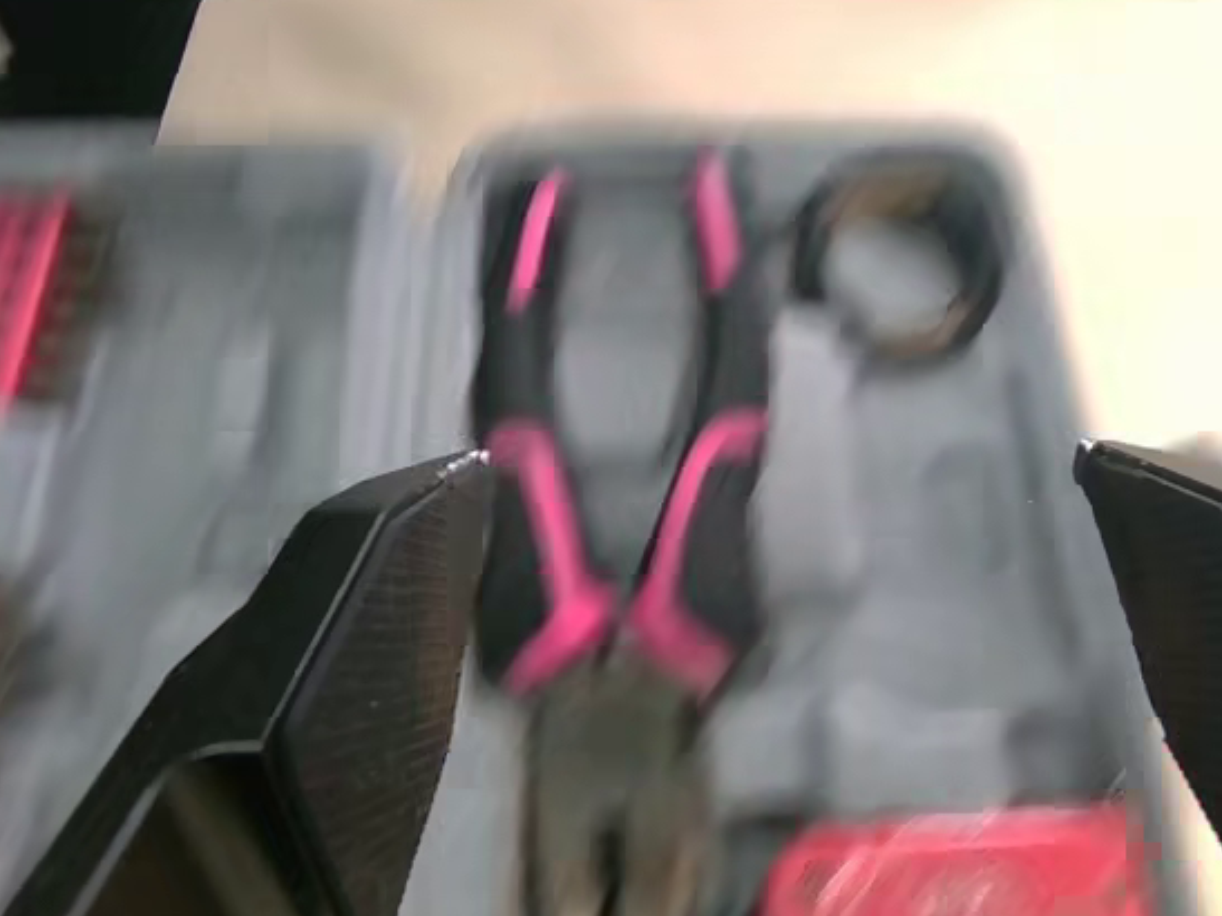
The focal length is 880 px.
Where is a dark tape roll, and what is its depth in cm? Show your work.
Pixel: (932, 195)
Edges: (797, 247), (1003, 267)
Span in the image = √((1003 - 797)² + (267 - 247)²) = 207 px
Real span ≈ 4.6 cm
Depth = focal length × real span / span in the image = 880 × 4.6 / 207 = 19.6 cm
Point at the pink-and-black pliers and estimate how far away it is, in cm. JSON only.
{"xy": [550, 613], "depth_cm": 15.1}
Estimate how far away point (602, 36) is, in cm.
22.7
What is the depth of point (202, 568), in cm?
16.2
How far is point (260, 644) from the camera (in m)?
0.060
